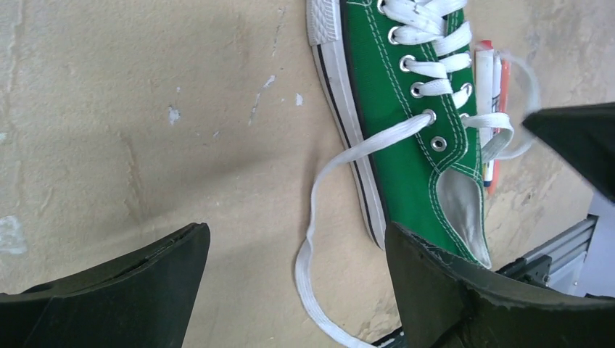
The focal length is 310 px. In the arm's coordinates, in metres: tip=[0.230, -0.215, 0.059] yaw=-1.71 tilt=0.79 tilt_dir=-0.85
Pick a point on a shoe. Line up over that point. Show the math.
Shoe: at (407, 109)
Going straight down, the gripper lands at: (254, 200)
Gap right in the picture ≈ 0.075 m
Gap up in the picture ≈ 0.054 m
Picture right, in the arm's axes = (cos(yaw), sin(yaw)) = (cos(-1.71), sin(-1.71)) = (-0.139, -0.990)
Picture up, in the arm's axes = (-sin(yaw), cos(yaw)) = (0.990, -0.139)
Move = gap right × picture right + gap up × picture up = 0.075 × (-0.139, -0.990) + 0.054 × (0.990, -0.139) = (0.043, -0.082) m
Target = tip + move = (0.230, -0.215) + (0.043, -0.082) = (0.273, -0.297) m
Distance to move = √(0.043² + (-0.082)²) = 0.093 m
Lined up before the move (within 0.02 m)? 0.093 ≥ 0.02, so no
